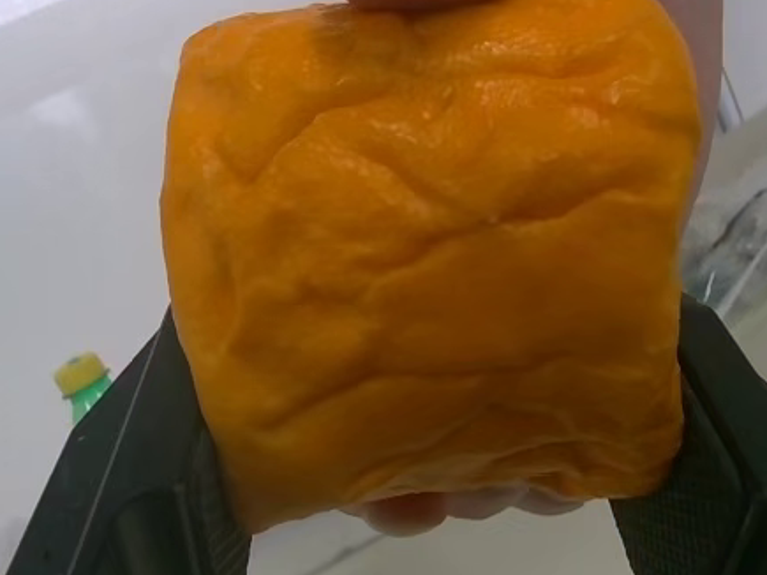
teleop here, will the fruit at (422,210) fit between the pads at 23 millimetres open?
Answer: no
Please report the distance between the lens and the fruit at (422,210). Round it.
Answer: 0.06 metres
